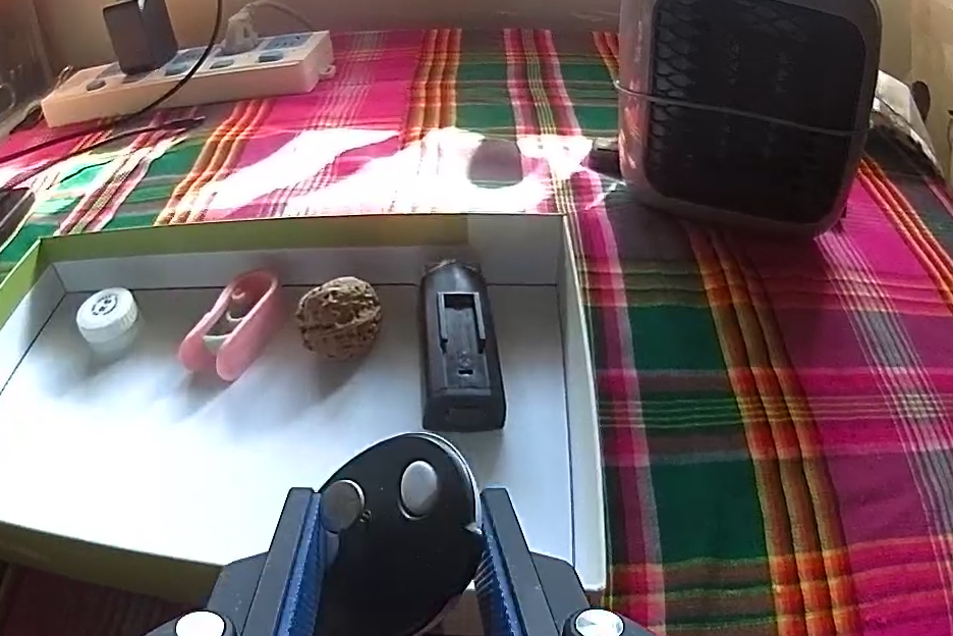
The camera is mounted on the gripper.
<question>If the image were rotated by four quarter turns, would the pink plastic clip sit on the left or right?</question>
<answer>Left</answer>
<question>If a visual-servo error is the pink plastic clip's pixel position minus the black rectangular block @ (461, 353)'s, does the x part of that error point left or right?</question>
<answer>Left</answer>
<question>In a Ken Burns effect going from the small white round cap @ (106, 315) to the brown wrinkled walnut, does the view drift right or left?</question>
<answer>Right</answer>
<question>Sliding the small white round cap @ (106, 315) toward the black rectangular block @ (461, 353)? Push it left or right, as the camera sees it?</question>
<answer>Right</answer>
